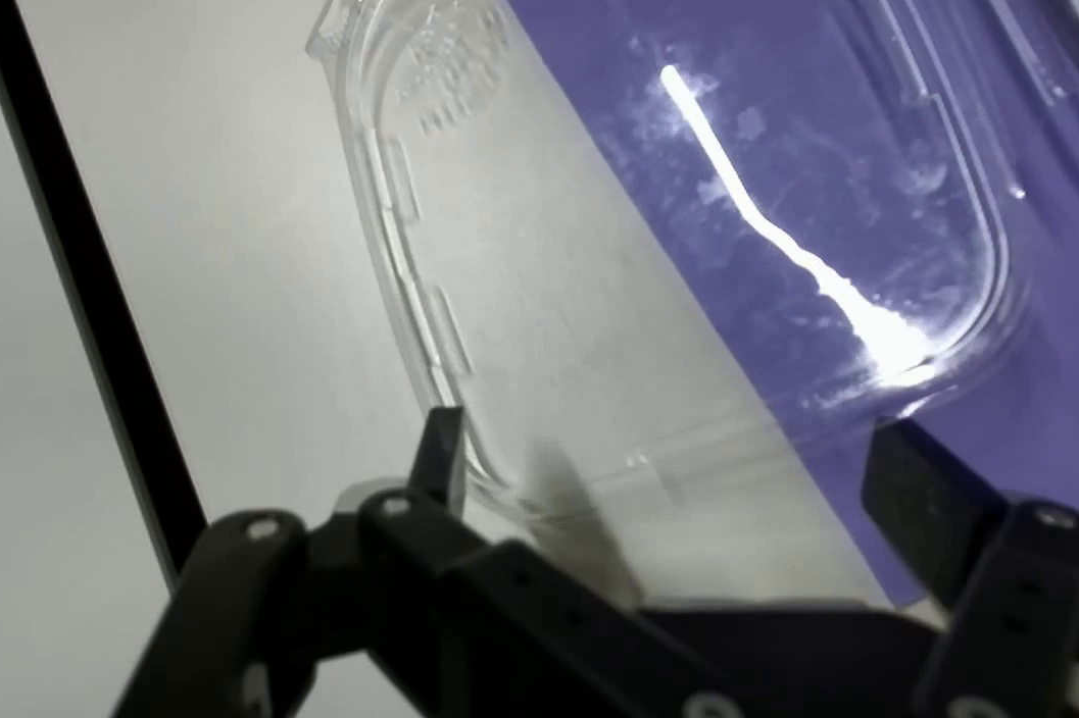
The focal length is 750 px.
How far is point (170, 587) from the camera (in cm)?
22.1
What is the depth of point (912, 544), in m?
0.141
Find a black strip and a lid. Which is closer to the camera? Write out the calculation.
Black strip: pixel (129, 390), depth ≈ 23.3 cm
Lid: pixel (686, 186), depth ≈ 20.1 cm
Depths: 20.1 < 23.3
Closer: lid
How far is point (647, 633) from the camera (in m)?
0.080
